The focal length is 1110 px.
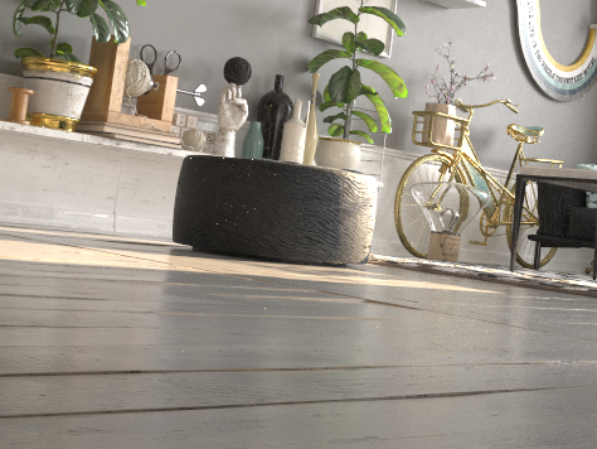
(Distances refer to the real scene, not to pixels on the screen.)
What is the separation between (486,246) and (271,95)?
210cm

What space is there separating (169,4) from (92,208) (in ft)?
3.29

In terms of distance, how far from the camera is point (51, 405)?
89 cm

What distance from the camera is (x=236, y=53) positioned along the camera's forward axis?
5451 mm

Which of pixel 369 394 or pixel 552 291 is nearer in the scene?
pixel 369 394

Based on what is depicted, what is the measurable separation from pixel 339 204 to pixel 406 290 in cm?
91

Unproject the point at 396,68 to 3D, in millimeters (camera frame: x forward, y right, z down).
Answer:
(6224, 548, -876)

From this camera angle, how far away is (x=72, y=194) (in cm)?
493

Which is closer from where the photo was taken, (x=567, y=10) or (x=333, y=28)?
(x=333, y=28)

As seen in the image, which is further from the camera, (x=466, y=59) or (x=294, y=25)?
(x=466, y=59)

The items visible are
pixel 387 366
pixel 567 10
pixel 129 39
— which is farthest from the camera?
pixel 567 10

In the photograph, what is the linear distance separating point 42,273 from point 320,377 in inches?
44.3

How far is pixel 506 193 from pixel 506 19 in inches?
43.5

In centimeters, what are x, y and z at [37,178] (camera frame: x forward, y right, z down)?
(481, -109, -20)

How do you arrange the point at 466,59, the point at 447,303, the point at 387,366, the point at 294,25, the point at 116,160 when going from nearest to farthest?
the point at 387,366, the point at 447,303, the point at 116,160, the point at 294,25, the point at 466,59

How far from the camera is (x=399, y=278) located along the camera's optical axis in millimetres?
3684

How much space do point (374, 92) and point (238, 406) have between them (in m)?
4.74

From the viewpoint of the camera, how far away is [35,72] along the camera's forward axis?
4.49 meters

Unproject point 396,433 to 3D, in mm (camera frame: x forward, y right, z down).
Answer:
(930, 81, 171)

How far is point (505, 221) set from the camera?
669 centimetres

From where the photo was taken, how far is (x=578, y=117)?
7496mm

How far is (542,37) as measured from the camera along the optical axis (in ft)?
23.2

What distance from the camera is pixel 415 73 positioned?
249 inches
